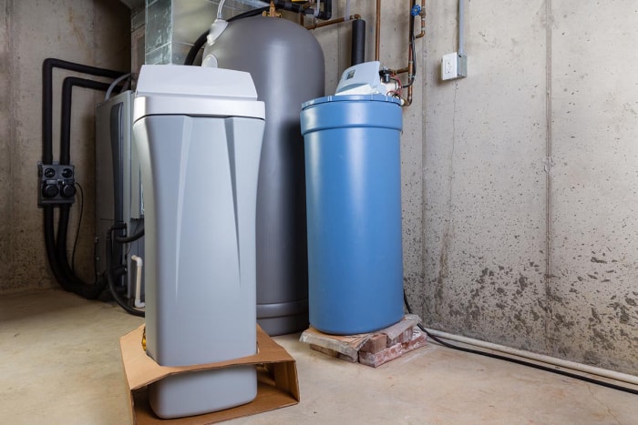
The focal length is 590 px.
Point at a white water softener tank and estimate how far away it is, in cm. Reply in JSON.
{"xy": [199, 231], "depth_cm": 184.2}
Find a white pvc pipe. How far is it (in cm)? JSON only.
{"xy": [138, 281], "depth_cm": 293.5}
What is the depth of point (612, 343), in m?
2.126
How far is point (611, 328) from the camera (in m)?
2.126
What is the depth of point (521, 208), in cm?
230.8
